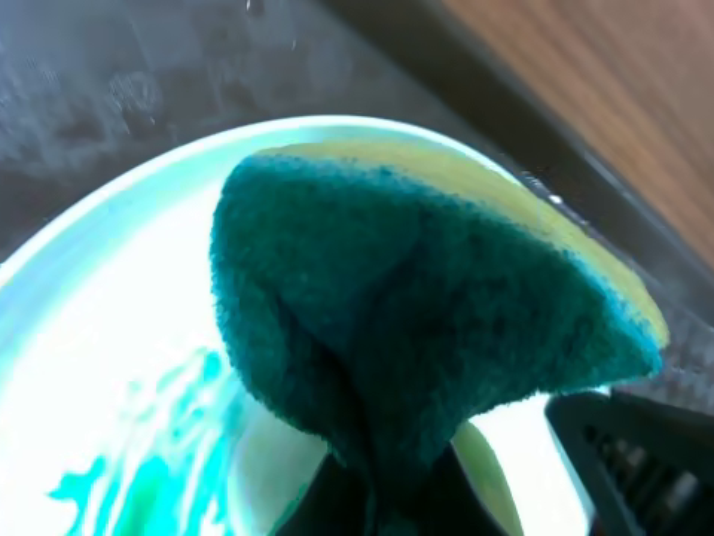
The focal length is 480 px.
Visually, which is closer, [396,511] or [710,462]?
[396,511]

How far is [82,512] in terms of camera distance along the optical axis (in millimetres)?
110

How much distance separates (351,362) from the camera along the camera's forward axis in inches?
3.10

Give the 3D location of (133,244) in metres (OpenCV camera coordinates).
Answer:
(-0.050, -0.005, 0.111)

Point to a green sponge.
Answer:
(409, 300)

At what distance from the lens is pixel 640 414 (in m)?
0.140

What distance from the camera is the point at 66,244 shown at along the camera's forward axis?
0.347 feet

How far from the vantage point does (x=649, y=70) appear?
0.195 metres

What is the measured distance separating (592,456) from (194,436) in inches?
4.84

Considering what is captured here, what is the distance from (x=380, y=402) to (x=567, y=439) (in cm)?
11.5

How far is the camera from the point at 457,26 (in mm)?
132

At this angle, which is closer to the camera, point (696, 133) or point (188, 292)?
point (188, 292)

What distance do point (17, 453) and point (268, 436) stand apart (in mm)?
54

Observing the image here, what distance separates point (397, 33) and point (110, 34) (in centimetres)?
7.0

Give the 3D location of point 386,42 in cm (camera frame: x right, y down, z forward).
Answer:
(0.8, -6.2, 13.3)

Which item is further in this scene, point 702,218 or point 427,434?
point 702,218

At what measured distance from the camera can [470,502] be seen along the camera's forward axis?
60 millimetres

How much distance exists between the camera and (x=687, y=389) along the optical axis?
230 mm
